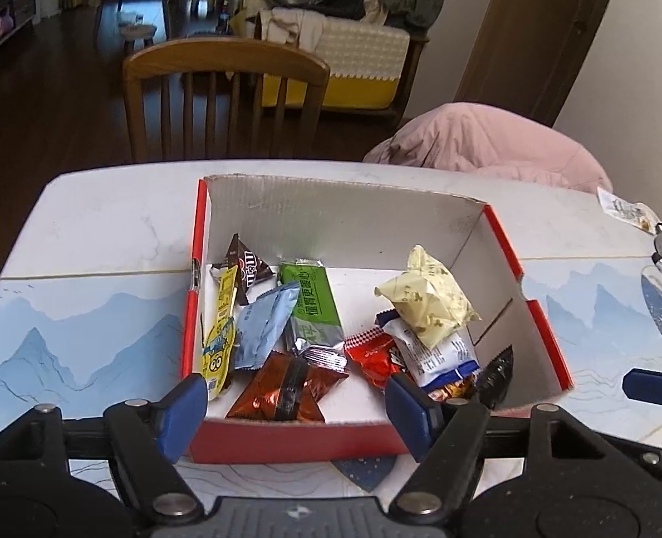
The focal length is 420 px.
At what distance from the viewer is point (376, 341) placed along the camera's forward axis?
14.87 inches

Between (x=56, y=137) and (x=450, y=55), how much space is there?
2.110 meters

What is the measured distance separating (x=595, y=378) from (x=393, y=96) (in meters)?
1.880

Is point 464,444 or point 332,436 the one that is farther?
point 332,436

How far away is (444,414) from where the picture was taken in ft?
0.336

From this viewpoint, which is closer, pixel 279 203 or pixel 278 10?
pixel 279 203

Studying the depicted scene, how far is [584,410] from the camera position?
39.4 cm

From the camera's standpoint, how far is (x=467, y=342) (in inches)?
16.46

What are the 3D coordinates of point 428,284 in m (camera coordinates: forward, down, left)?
(0.315, 0.012, -0.075)

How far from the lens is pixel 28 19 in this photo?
2613mm

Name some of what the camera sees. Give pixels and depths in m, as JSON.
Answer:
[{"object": "light blue packet", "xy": [265, 324], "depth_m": 0.332}, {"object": "pink garment", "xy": [484, 143], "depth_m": 0.809}, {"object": "shallow cardboard box", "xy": [346, 195], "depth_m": 0.380}, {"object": "small loose packet", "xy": [628, 209], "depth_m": 0.743}, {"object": "mountain-print tabletop", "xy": [78, 333], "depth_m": 0.330}, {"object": "shiny orange-red packet", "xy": [285, 390], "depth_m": 0.280}]

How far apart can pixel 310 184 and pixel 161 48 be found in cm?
63.0

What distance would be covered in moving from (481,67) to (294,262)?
2.220 metres

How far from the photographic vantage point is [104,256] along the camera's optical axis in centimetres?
39.4

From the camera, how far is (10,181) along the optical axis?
143.2 cm

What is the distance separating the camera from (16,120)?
174.4cm

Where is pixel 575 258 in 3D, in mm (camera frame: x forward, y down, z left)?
(578, -20, -388)

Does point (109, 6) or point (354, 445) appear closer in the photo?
point (354, 445)
